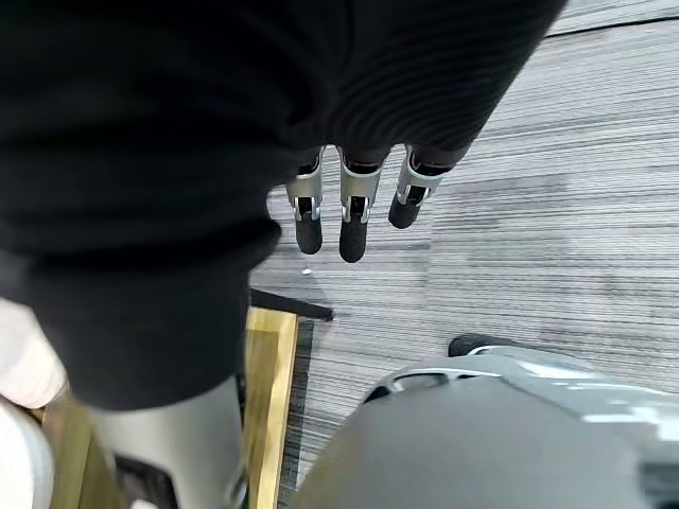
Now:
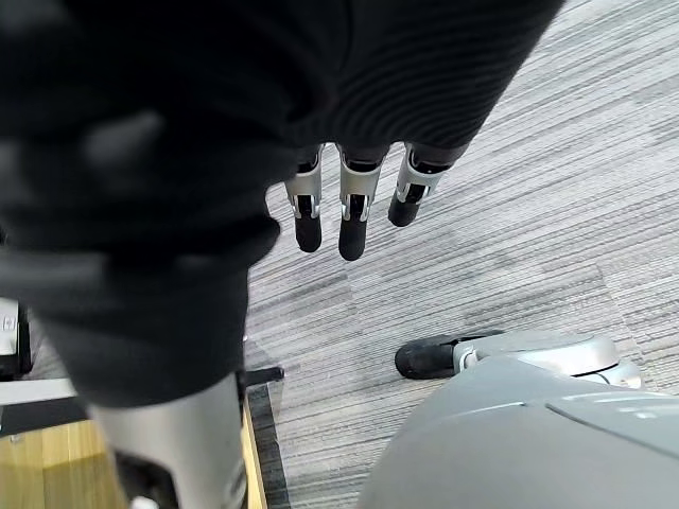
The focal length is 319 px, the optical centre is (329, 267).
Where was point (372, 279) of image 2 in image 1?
[456, 259]
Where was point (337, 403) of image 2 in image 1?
[376, 362]
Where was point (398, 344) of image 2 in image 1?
[458, 332]
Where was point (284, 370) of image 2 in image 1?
[335, 314]
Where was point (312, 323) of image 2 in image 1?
[377, 281]
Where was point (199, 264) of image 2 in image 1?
on the gripper
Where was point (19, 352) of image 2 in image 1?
hidden
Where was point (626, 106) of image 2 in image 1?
out of view
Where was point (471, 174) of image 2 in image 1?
[615, 183]
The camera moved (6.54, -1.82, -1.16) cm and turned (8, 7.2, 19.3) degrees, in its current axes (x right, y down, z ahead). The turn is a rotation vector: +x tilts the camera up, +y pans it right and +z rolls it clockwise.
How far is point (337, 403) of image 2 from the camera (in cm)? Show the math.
Match in image 1: (376, 362)
Lens distortion: small
Without the rotation = (376, 362) rotated by (-8, -7.2, -19.3) degrees = (375, 395)
Parallax in x = 375 - 337 = 38 px
Pixels from centre = 375 - 329 = 46 px
Depth = (focal length * move right - pixels from centre * move ahead) / parallax = (319 * 6.54 - 46 * (-1.16)) / 38 = (2086.26 - (-53.36)) / 38 = 2139.62 / 38 = 56.3 cm
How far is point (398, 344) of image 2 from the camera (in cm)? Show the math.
Match in image 1: (458, 332)
Lens distortion: small
Without the rotation = (458, 332) rotated by (-8, -7.2, -19.3) degrees = (438, 335)
Parallax in x = 438 - 398 = 40 px
Pixels from centre = 438 - 329 = 109 px
Depth = (focal length * move right - pixels from centre * move ahead) / parallax = (319 * 6.54 - 109 * (-1.16)) / 40 = (2086.26 - (-126.44)) / 40 = 2212.7 / 40 = 55.3 cm
